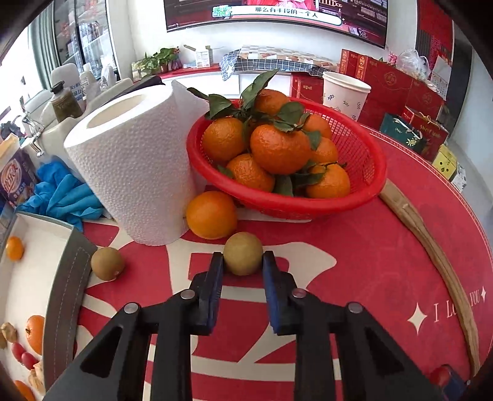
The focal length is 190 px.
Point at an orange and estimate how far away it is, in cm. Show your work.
Location: (211, 213)
Endpoints: (186, 218), (236, 212)
Size in pixels = √((236 − 186)² + (218 − 212)²) = 50 px
True size ≈ 3.4 cm
Distance = focal length × true size ÷ size in pixels = 190 × 3.4 ÷ 50 = 12.9 cm
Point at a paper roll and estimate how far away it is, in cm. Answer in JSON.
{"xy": [127, 149], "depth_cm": 7.6}
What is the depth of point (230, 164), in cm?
13.9
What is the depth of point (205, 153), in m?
0.141
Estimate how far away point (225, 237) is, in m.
0.142
